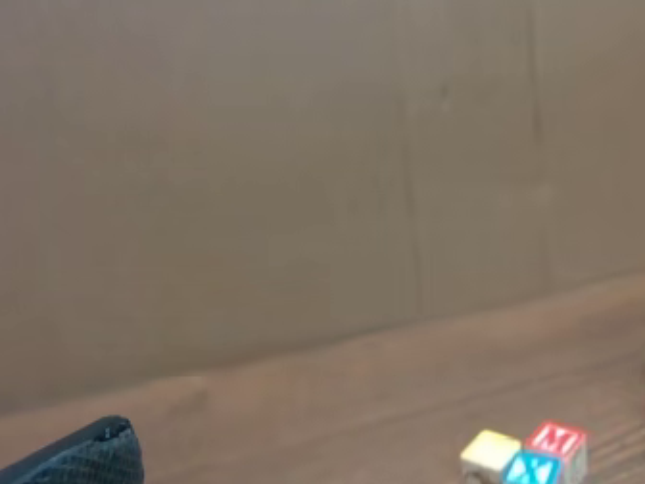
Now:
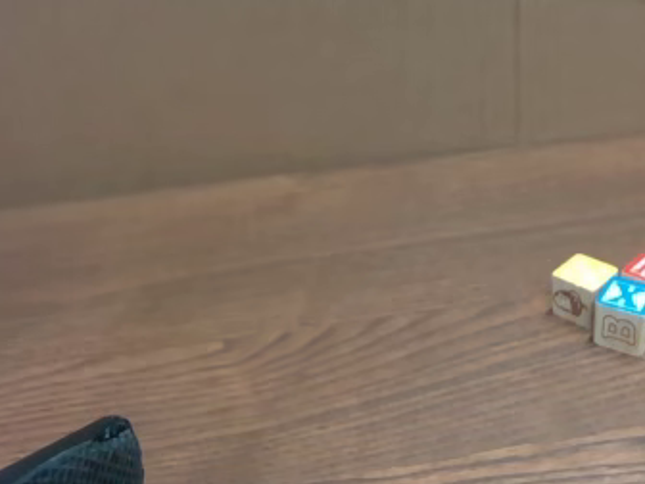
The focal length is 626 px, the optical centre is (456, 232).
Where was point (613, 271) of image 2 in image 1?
[516, 446]
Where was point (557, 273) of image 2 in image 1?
[465, 454]
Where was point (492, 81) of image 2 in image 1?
[393, 263]
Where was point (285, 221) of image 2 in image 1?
[195, 424]
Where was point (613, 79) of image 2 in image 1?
[504, 250]
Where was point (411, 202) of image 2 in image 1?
[324, 390]
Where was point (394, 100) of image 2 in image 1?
[301, 289]
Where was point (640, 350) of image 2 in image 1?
out of view
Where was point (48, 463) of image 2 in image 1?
on the gripper
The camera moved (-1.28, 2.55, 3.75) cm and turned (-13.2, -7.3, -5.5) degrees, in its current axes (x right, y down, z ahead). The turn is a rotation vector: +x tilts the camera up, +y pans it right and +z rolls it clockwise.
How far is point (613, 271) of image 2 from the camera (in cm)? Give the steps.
In image 1: (516, 446)
Lens distortion: small
Corrected for the turn = (516, 446) rotated by (13.2, 7.3, 5.5) degrees = (579, 305)
Shift in x = 579 − 613 = -34 px
Pixels from centre = 579 − 456 = 123 px
Depth = (focal length × move right − pixels from centre × move ahead) / shift = (626 × (-1.28) − 123 × 3.75) / (-34) = (-801.28 − 461.25) / (-34) = -1262.53 / (-34) = 37.1 cm
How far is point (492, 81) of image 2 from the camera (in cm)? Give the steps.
In image 1: (393, 263)
Lens distortion: small
Corrected for the turn = (393, 263) rotated by (13.2, 7.3, 5.5) degrees = (477, 115)
Shift in y = 115 − 81 = 34 px
Pixels from centre = 115 − 232 = -117 px
Depth = (focal length × move down − pixels from centre × move ahead) / shift = (626 × 2.55 − (-117) × 3.75) / 34 = (1596.3 − (-438.75)) / 34 = 2035.05 / 34 = 59.9 cm
